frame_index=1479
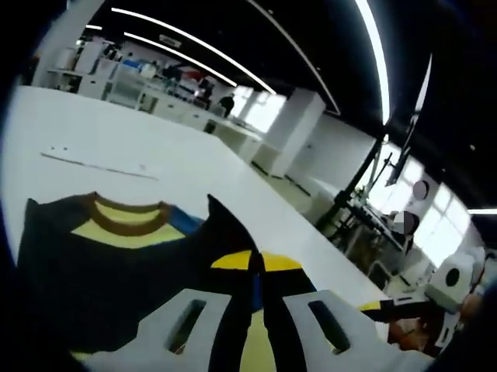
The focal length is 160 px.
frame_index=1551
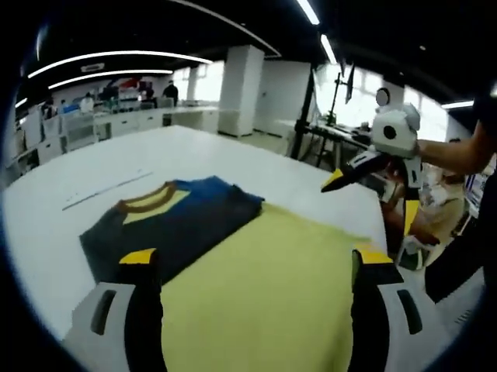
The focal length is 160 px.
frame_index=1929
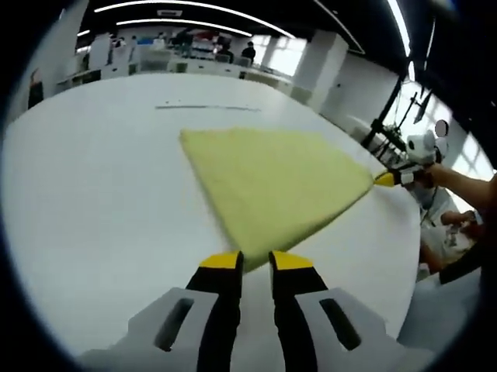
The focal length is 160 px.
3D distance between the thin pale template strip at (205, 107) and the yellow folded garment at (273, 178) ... 26.7 centimeters
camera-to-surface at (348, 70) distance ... 352.4 centimeters
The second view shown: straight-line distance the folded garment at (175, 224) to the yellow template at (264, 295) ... 16.8 centimeters
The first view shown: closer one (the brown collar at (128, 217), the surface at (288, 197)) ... the brown collar at (128, 217)
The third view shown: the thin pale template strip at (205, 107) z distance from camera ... 35.8 centimeters
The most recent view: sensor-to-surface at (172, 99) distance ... 35.1 centimeters
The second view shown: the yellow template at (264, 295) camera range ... 16.1 centimeters
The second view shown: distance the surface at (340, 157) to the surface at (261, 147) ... 204.7 centimeters
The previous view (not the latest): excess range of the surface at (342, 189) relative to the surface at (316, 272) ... 26.0 centimeters
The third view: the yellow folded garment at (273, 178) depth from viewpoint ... 21.7 centimeters
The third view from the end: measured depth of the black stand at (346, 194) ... 62.5 centimeters
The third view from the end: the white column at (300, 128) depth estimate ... 413.8 centimeters
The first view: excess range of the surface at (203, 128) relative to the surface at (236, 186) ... 173.4 centimeters
